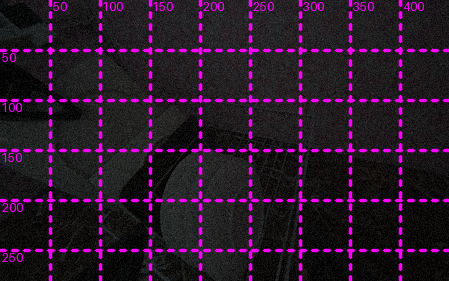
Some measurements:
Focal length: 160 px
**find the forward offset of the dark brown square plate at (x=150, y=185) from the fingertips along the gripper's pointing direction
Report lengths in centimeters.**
I'd say 13.3 cm.

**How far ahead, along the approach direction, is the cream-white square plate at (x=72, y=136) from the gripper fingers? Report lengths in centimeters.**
The cream-white square plate at (x=72, y=136): 16.7 cm.

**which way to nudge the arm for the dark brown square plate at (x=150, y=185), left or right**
Left, as far as I can tell.

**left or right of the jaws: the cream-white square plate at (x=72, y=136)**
Left, that's it.

